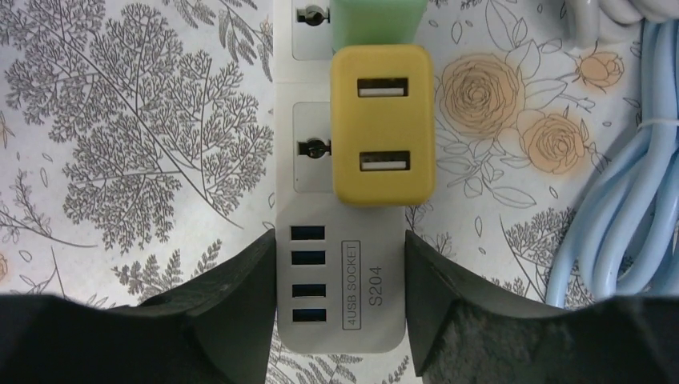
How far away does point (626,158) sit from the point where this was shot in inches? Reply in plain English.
Measured from the camera, point (626,158) is 5.7 inches away.

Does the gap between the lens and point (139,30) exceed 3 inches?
yes

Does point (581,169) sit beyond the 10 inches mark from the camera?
no

